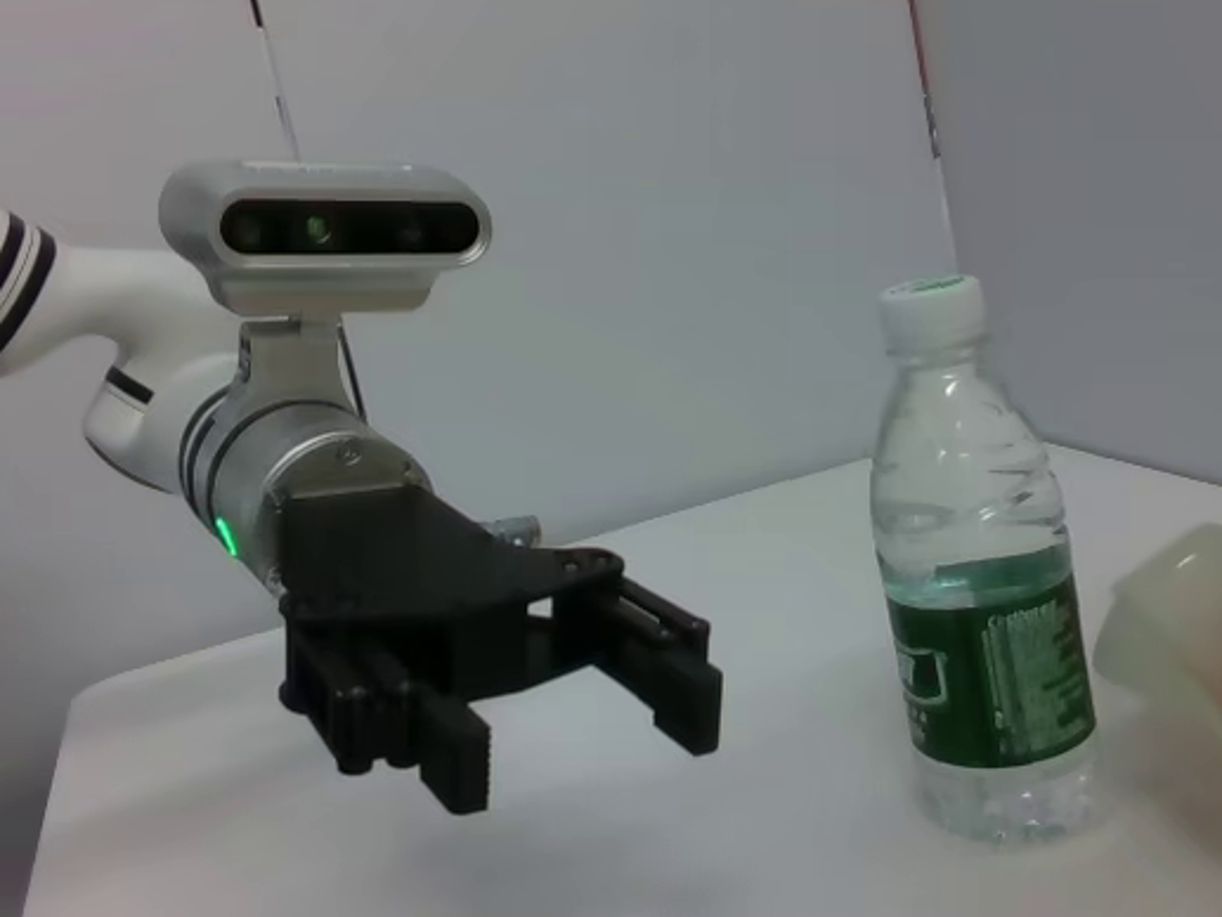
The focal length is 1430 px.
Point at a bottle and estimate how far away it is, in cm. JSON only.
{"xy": [965, 506], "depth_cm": 43.0}
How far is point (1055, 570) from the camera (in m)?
0.436
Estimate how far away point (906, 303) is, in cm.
42.7
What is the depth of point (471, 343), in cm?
85.1
